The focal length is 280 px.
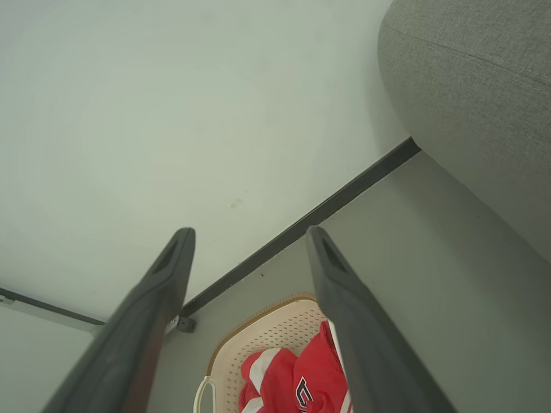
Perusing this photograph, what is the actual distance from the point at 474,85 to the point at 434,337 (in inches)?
14.44

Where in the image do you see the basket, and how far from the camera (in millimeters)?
(267, 330), 520 millimeters

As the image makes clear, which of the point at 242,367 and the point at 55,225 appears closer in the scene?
the point at 242,367

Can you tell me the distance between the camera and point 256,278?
773 millimetres

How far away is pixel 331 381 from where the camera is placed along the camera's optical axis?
40.5cm

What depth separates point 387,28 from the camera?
14.93 inches

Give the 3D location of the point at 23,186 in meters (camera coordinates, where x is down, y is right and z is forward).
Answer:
(-0.044, -0.522, 0.542)

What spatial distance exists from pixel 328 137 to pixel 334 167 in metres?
0.074

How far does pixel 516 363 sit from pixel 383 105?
18.31 inches

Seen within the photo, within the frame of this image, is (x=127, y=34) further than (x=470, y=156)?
Yes

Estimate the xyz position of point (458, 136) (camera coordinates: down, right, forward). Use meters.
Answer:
(-0.075, 0.196, 0.307)

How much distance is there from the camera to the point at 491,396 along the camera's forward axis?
34.6cm

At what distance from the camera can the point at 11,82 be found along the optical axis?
1.413ft

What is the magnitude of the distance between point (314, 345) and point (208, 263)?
39.8 cm

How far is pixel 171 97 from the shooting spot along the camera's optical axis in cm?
48.8

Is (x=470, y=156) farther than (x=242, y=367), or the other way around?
(x=242, y=367)

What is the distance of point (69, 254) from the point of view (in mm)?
670

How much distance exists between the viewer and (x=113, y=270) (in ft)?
2.388
